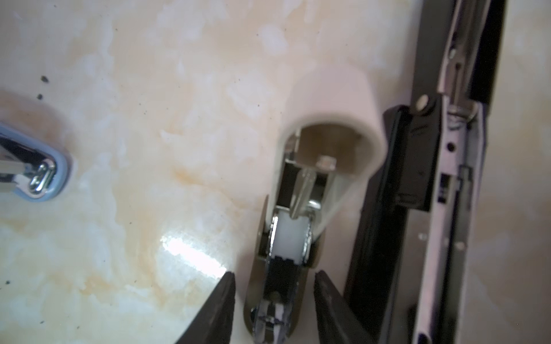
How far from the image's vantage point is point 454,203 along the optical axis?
0.235 feet

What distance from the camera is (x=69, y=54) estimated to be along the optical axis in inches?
4.22

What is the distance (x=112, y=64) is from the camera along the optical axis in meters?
0.11

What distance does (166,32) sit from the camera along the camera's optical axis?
0.11 meters

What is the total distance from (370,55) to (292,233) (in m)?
0.10

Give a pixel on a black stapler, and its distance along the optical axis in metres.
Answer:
[384, 208], 0.088 metres

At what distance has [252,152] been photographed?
102 mm

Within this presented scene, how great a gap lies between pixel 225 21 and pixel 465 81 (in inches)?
4.51

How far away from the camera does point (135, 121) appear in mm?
105

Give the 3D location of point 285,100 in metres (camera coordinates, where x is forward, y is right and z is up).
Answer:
(0.103, 0.006, 0.036)

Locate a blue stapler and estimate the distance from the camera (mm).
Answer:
[59, 181], 102 mm

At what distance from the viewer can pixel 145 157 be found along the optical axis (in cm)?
10.4

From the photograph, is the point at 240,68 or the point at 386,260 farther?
the point at 240,68

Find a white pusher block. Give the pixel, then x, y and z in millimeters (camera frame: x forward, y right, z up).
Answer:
(287,235), at (78, 6, -24)

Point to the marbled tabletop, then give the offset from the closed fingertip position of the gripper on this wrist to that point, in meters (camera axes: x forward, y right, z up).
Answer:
[149,89], offset (0.011, -0.067, 0.093)

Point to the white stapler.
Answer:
[328,98]

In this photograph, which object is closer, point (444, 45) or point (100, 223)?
point (444, 45)

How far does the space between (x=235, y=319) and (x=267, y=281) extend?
36 mm

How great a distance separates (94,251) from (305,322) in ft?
0.38

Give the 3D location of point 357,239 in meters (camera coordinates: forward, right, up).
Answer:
(0.095, 0.041, -0.031)

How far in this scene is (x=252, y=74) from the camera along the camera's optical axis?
104mm
